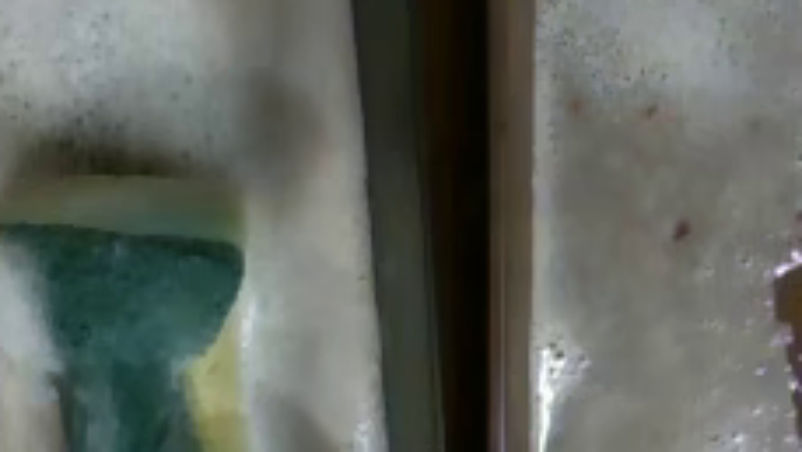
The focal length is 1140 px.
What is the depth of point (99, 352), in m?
0.209
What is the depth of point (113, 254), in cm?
20.3
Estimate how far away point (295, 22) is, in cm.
22.3
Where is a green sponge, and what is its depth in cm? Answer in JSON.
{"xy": [110, 250], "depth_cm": 20.3}
